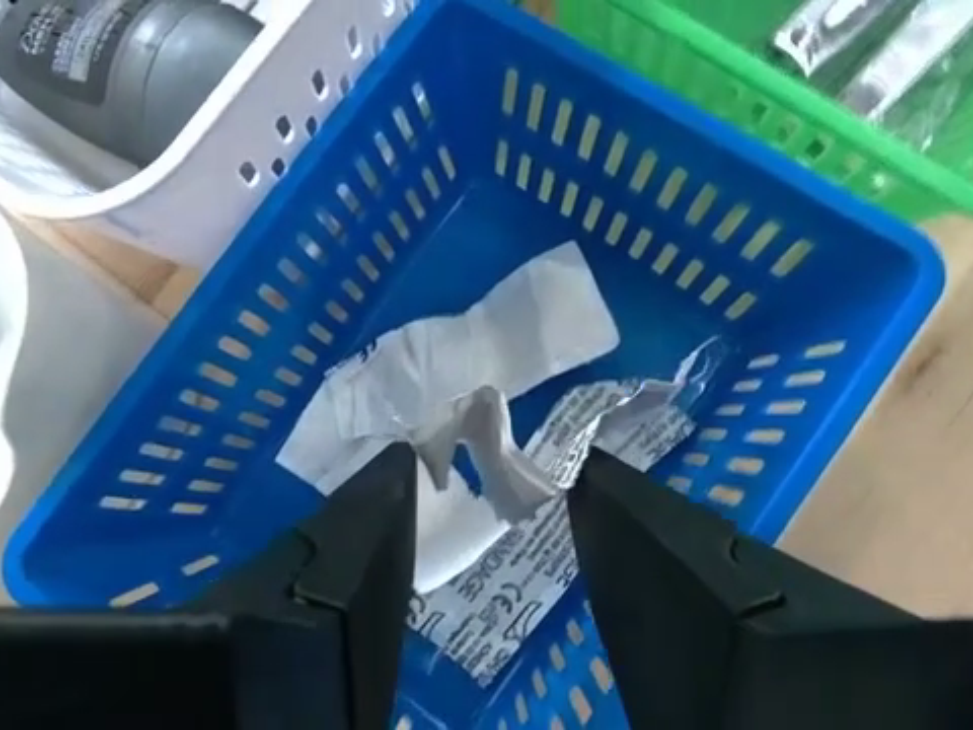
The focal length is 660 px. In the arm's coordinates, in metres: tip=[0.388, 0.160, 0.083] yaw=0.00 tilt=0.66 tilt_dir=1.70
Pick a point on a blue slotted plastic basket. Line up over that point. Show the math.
Blue slotted plastic basket: at (499, 149)
Going straight down, the gripper lands at: (498, 512)
Gap right in the image ≈ 0.004 m
Gap up in the image ≈ 0.090 m
Image right, in the arm's axes = (cos(yaw), sin(yaw)) = (cos(0.00), sin(0.00)) = (1.000, 0.000)
Image up, in the arm's axes = (-sin(yaw), cos(yaw)) = (0.000, 1.000)
Move = gap right * image right + gap up * image up = 0.004 * (1.000, 0.000) + 0.090 * (0.000, 1.000) = (0.004, 0.090) m
Target = tip + move = (0.388, 0.160) + (0.004, 0.090) = (0.392, 0.250) m
Length of the move = sqrt(0.004^2 + 0.090^2) = 0.090 m
Already lined up (within 0.02 m)? 0.090 >= 0.02, so no
